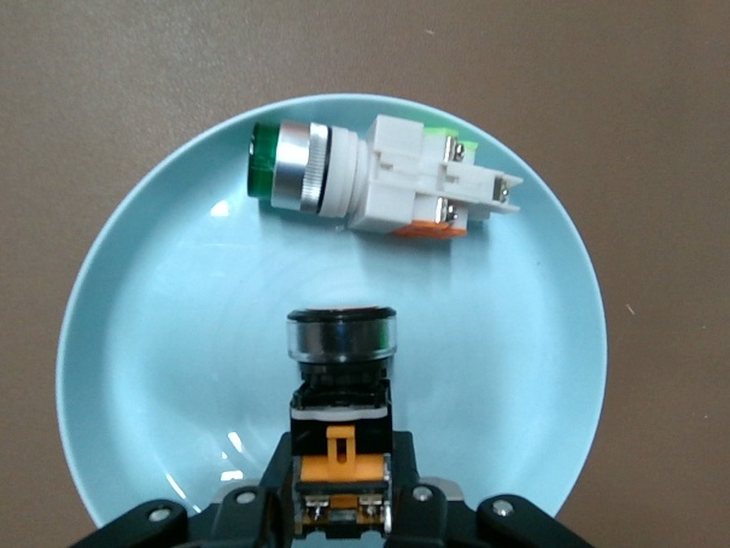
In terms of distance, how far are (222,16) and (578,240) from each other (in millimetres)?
147

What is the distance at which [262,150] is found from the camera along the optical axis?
0.138 meters

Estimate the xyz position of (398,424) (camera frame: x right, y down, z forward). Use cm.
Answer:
(1.3, 5.7, 17.5)

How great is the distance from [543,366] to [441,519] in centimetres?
9.7

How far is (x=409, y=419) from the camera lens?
0.175 meters

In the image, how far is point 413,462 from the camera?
13.7 centimetres

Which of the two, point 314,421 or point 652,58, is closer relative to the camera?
point 314,421

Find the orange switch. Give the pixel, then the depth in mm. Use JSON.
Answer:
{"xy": [339, 388], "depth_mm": 143}

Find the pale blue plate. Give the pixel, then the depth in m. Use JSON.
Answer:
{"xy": [145, 351], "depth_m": 0.156}

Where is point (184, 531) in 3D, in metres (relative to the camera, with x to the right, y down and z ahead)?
(-0.042, 0.061, 0.109)

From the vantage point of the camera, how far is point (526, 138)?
0.185m

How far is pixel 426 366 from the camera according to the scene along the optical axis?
0.578ft

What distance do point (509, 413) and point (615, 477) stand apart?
6.4 cm

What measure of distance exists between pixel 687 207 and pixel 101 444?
0.246 m

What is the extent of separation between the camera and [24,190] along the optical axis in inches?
5.94

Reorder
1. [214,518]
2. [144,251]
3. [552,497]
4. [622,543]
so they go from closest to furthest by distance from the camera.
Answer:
[214,518] → [144,251] → [552,497] → [622,543]

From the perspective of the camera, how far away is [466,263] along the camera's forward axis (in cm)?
17.7

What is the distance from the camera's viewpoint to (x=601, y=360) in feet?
0.570

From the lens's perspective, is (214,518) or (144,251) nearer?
(214,518)
